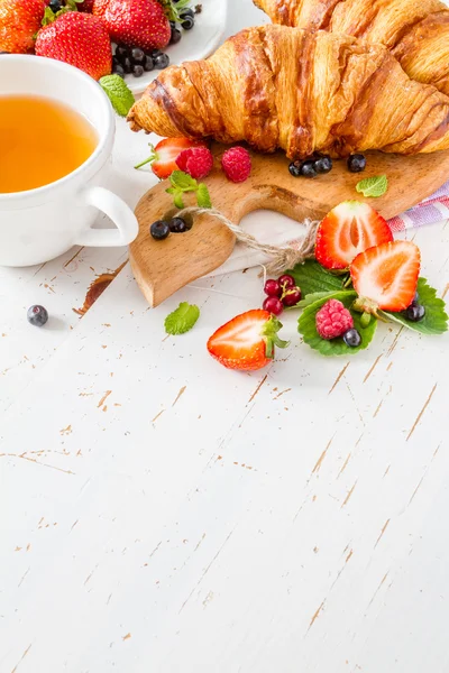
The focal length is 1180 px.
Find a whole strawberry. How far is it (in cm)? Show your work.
Pixel: (78, 43)
Edge pixels: (42, 28), (111, 58)
Span in the image = √((111 − 42)² + (58 − 28)²) = 75 px
Real span ≈ 4.7 cm
Distance = focal length × real span ÷ span in the image = 1180 × 4.7 ÷ 75 = 73.9 cm
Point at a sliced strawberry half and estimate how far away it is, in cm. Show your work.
Pixel: (247, 340)
Edge pixels: (211, 355), (281, 326)
Span in the image = √((281 − 211)² + (355 − 326)²) = 76 px
Real span ≈ 3.9 cm
Distance = focal length × real span ÷ span in the image = 1180 × 3.9 ÷ 76 = 60.6 cm
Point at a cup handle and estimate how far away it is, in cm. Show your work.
Pixel: (113, 214)
Edge pixels: (98, 187), (117, 246)
Span in the image = √((117 − 98)² + (246 − 187)²) = 62 px
Real span ≈ 3.2 cm
Distance = focal length × real span ÷ span in the image = 1180 × 3.2 ÷ 62 = 60.9 cm
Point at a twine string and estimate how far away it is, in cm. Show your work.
Pixel: (272, 251)
Edge pixels: (180, 211), (312, 257)
Span in the image = √((312 − 180)² + (257 − 211)²) = 140 px
Real span ≈ 7.8 cm
Distance = focal length × real span ÷ span in the image = 1180 × 7.8 ÷ 140 = 65.7 cm
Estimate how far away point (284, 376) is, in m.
0.63
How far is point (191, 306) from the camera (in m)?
0.64
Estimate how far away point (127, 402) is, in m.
0.62
